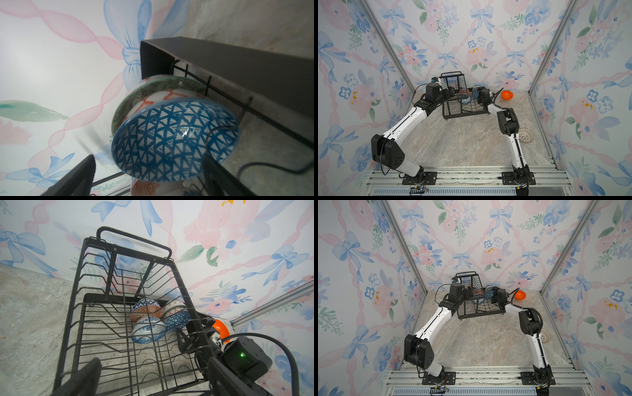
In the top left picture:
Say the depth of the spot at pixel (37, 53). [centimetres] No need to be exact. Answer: 14 centimeters.
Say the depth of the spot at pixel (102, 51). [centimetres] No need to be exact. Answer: 16 centimeters.
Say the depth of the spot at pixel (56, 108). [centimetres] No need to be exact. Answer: 19 centimeters.
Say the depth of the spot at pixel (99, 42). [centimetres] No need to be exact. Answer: 15 centimeters.
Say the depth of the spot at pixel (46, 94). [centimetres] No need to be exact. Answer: 17 centimeters.
